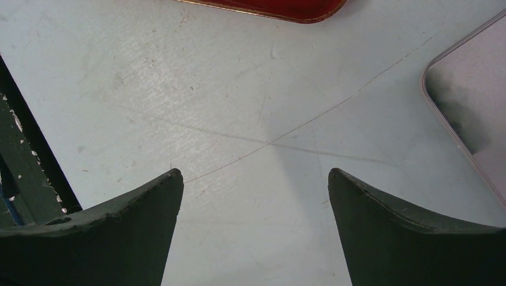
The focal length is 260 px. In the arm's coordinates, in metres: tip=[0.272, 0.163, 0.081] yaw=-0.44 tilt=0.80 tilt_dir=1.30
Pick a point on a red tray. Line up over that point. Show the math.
Red tray: at (301, 11)
Spot straight below the gripper: (270, 155)
Error right in the picture ≈ 0.026 m
Error up in the picture ≈ 0.115 m
Picture right, in the arm's axes = (cos(yaw), sin(yaw)) = (cos(-0.44), sin(-0.44)) = (0.905, -0.426)
Picture up, in the arm's axes = (-sin(yaw), cos(yaw)) = (0.426, 0.905)
Move = error right * picture right + error up * picture up = 0.026 * (0.905, -0.426) + 0.115 * (0.426, 0.905) = (0.073, 0.093) m
New position = tip + move = (0.272, 0.163) + (0.073, 0.093) = (0.345, 0.256) m
Length of the move = sqrt(0.073^2 + 0.093^2) = 0.118 m
Already lined up (within 0.02 m)? 0.118 >= 0.02, so no
